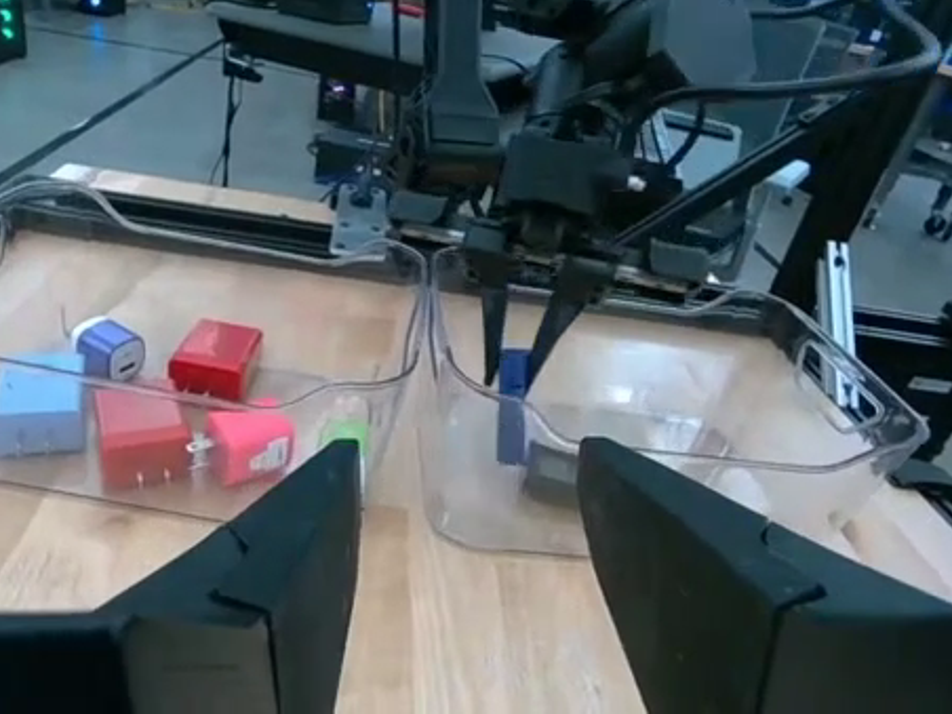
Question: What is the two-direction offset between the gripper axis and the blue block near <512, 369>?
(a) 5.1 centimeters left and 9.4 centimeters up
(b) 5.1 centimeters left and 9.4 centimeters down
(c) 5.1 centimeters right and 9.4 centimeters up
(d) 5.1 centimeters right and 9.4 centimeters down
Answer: d

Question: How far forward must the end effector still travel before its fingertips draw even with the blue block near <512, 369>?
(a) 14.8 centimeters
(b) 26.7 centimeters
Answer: b

